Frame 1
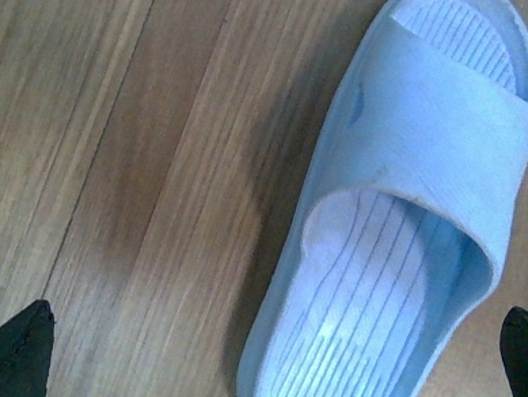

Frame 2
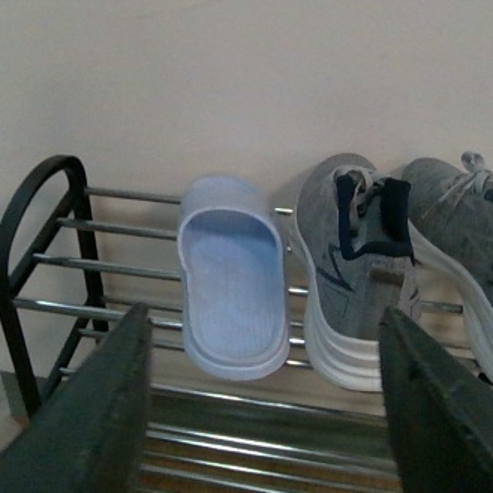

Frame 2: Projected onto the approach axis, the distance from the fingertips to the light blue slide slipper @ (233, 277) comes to 12.4 inches.
